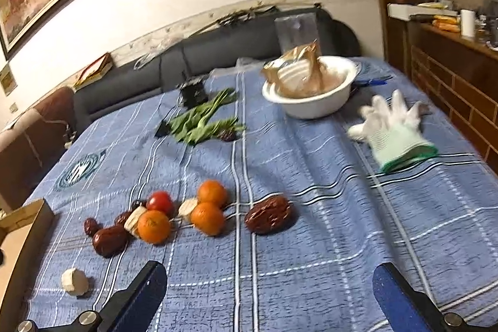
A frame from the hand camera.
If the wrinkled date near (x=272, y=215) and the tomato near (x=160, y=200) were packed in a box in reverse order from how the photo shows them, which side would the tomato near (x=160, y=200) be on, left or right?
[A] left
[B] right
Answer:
B
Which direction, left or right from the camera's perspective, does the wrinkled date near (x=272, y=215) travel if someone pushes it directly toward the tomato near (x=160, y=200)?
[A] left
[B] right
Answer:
A
